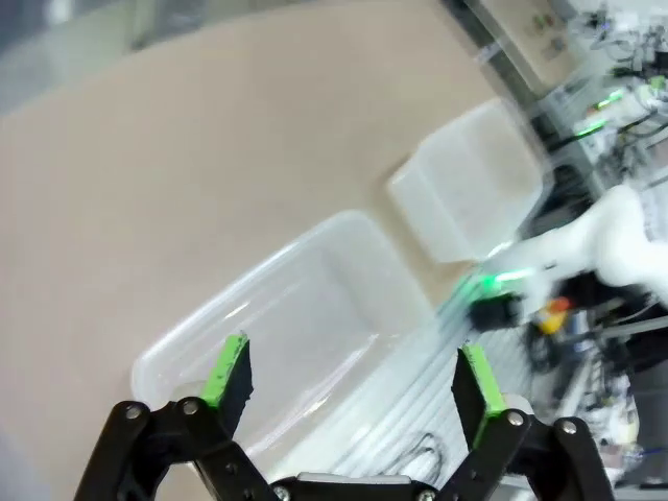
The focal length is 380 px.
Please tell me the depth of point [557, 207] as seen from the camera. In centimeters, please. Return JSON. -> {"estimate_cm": 181.7}
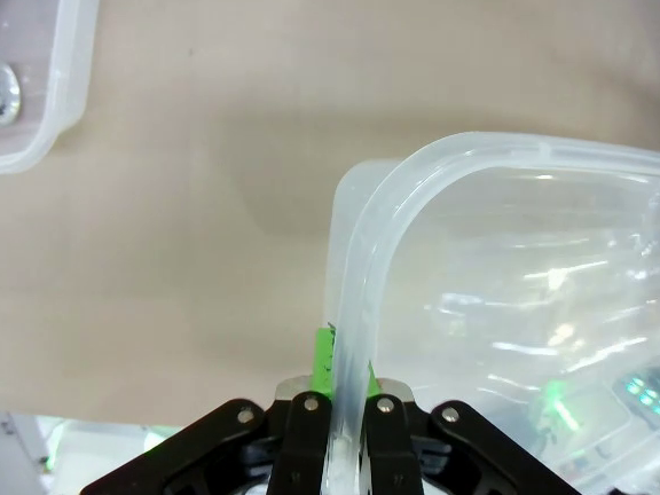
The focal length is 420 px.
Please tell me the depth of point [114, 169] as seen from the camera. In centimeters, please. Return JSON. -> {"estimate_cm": 28.3}
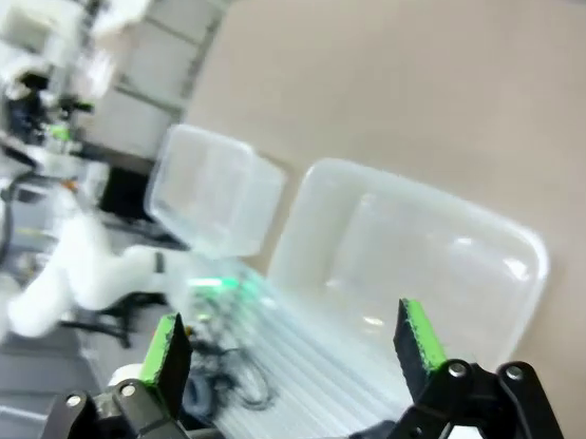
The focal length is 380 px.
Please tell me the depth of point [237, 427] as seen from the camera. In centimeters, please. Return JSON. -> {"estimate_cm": 86.3}
